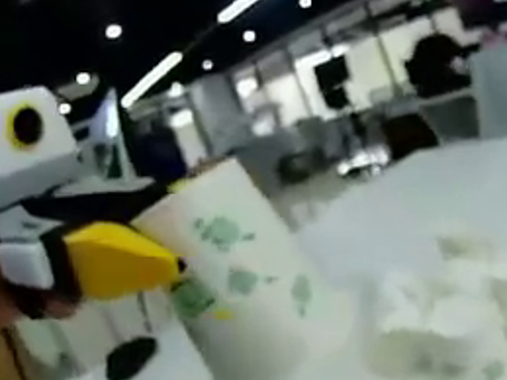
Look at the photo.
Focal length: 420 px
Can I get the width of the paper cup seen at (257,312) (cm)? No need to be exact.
5 cm
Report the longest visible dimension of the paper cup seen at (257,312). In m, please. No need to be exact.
0.08 m
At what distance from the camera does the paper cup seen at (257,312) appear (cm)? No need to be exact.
15 cm
